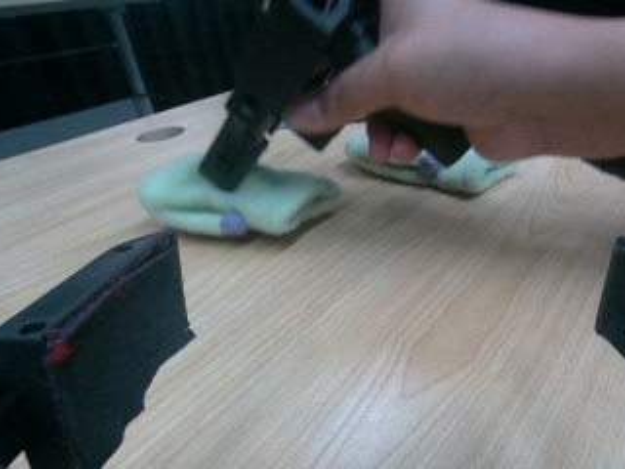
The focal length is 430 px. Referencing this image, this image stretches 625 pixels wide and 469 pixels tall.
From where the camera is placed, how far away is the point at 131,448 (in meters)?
0.15

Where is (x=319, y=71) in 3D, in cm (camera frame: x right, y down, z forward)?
(0.3, -7.4, 19.2)

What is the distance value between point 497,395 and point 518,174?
7.59 inches

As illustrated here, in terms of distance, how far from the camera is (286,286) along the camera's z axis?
0.709 ft

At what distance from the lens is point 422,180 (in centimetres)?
28.8

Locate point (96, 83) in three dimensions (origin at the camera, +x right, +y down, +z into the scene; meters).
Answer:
(-0.771, -0.545, 1.594)

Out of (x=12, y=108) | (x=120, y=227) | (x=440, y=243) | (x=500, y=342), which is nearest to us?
(x=500, y=342)

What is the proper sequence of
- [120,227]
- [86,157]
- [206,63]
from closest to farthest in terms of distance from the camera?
[120,227] < [86,157] < [206,63]

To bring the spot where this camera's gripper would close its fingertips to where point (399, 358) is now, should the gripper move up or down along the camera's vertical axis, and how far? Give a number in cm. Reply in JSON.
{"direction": "down", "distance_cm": 4.2}

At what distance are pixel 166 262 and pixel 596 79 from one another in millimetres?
155

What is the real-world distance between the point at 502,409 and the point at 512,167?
0.20m

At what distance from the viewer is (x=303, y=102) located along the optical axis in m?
0.20

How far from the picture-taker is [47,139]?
5.119 feet

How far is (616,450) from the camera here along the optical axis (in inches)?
4.83

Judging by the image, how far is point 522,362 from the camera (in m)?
0.15

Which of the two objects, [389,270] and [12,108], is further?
[12,108]

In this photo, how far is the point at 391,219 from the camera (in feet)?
0.85

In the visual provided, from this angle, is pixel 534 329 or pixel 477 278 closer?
pixel 534 329

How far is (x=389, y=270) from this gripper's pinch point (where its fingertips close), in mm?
106

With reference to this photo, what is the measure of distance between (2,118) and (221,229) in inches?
63.41

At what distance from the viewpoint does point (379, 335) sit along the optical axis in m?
0.18

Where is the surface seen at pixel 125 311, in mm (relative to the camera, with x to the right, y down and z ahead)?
(-32, 14, 77)

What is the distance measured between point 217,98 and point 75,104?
4.148ft

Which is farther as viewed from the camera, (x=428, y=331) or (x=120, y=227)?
(x=120, y=227)

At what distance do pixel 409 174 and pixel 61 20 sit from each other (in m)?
1.62

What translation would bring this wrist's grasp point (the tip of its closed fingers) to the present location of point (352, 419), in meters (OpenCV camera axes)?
(-0.006, 0.057, 0.035)

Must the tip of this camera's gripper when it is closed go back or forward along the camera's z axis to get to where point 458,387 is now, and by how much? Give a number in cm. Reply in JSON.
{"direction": "forward", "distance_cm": 3.9}
